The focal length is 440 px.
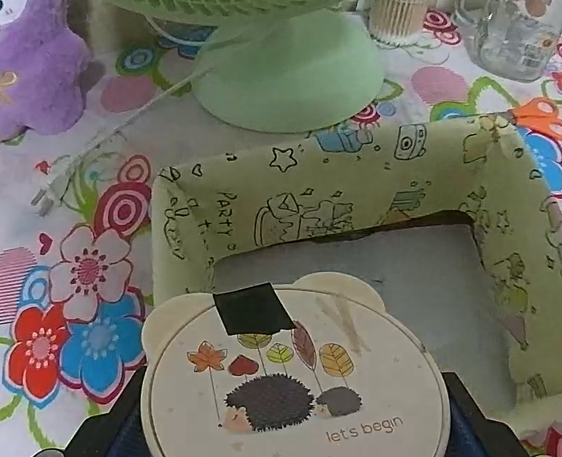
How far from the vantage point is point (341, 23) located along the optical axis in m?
0.388

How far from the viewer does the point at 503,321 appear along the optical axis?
0.242 meters

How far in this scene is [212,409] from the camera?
0.295 feet

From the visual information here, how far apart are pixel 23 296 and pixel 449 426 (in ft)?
1.009

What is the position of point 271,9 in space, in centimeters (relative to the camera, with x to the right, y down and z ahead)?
(-0.6, -13.1, 23.9)

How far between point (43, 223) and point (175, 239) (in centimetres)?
18.6

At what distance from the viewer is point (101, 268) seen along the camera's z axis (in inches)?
11.60

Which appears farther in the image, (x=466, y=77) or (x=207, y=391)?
(x=466, y=77)

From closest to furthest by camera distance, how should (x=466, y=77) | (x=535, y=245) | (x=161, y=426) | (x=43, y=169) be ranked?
(x=161, y=426)
(x=535, y=245)
(x=43, y=169)
(x=466, y=77)

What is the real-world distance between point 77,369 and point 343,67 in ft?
1.038

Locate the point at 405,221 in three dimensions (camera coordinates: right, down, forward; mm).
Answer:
(86, -5, 292)

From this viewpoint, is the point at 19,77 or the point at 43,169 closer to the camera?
the point at 19,77

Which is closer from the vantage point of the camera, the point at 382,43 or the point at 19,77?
the point at 19,77

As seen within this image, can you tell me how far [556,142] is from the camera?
337mm

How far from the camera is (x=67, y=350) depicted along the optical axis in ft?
0.869

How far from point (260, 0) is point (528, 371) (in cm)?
25.4

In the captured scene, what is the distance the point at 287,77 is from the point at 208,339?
292 millimetres

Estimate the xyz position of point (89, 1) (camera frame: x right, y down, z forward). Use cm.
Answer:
(-19.3, -23.3, 37.0)

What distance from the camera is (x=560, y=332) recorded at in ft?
0.598

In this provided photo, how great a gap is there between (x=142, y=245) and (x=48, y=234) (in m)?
0.087

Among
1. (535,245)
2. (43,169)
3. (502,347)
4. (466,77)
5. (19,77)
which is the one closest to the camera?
(535,245)

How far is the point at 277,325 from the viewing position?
0.112 meters

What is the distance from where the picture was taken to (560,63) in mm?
399
